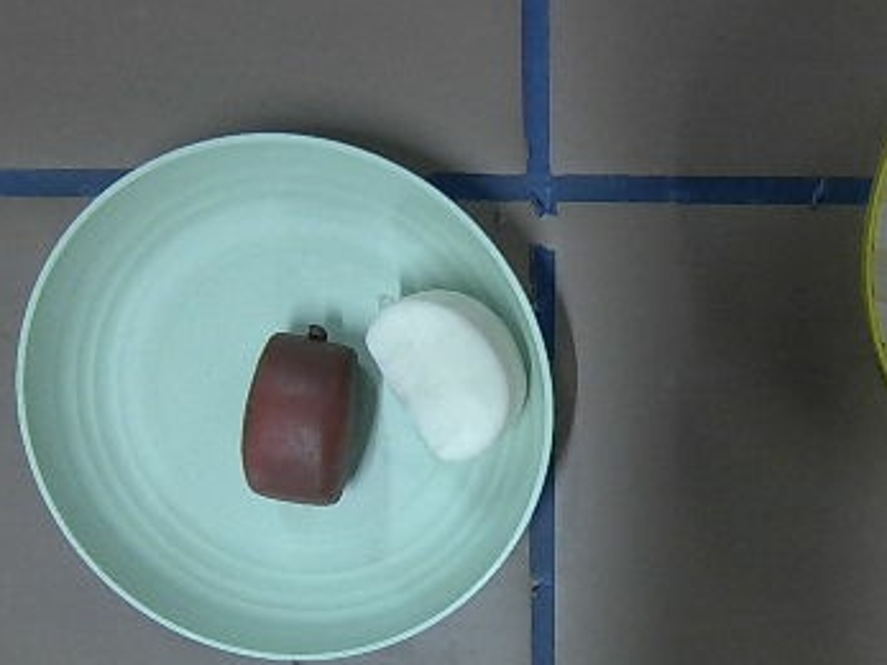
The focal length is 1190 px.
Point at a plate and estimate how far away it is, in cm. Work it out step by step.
Position in the image: (236, 241)
Edge pixels: (93, 206), (477, 589)
Size in the image = √((477 - 93)² + (589 - 206)²) = 542 px
True size ≈ 19.6 cm
Distance = focal length · true size / size in the image = 1190 · 19.6 / 542 = 43.0 cm
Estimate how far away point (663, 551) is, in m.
0.481
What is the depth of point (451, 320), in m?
0.423
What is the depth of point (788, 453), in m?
0.472
